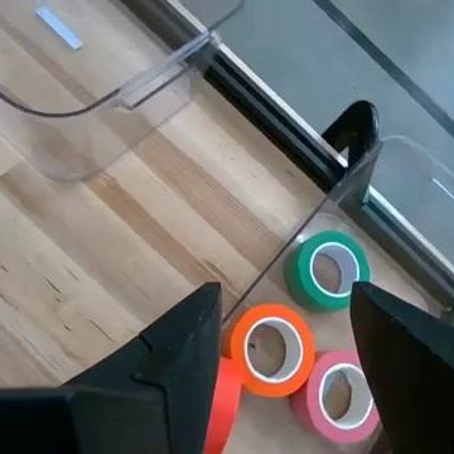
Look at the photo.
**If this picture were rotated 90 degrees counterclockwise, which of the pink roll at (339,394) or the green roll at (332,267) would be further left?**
The green roll.

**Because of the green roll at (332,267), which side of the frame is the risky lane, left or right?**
Right.

